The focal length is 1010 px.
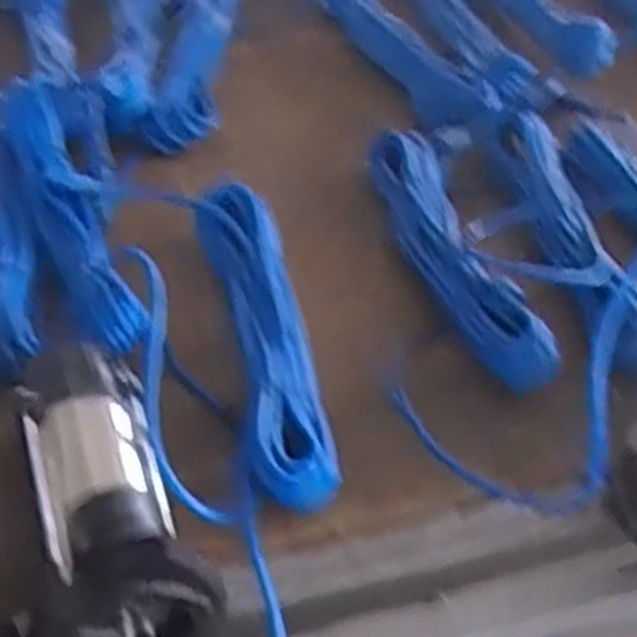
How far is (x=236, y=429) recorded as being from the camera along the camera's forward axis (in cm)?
76.7

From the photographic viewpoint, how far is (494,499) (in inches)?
29.84

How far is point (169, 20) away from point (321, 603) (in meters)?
0.748

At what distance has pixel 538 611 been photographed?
695mm

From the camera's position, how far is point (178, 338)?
959 mm

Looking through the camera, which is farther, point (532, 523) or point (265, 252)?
point (265, 252)

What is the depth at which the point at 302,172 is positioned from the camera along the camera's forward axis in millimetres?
1060

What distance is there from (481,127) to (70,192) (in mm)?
415

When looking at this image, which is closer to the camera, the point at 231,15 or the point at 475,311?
the point at 475,311

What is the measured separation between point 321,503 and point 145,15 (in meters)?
0.681

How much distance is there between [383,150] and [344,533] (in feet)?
1.427

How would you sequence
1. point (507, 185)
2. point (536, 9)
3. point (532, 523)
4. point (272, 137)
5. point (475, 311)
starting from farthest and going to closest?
point (536, 9) → point (272, 137) → point (507, 185) → point (475, 311) → point (532, 523)

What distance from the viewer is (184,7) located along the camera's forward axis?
1.198m

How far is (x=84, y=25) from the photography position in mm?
1230

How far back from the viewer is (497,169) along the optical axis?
100.0cm

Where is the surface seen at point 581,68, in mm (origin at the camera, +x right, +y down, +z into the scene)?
(294, -279, 1145)

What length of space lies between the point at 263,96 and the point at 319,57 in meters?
0.074

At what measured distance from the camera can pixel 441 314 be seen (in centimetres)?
89.0

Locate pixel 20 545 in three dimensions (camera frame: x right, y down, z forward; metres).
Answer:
(-0.259, 0.198, 0.869)

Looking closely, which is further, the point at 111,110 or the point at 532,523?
the point at 111,110

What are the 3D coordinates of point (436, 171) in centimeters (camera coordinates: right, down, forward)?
(11.4, -14.1, 97.6)

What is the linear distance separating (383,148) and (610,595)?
1.667 feet

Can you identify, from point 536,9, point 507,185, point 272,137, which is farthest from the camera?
point 536,9
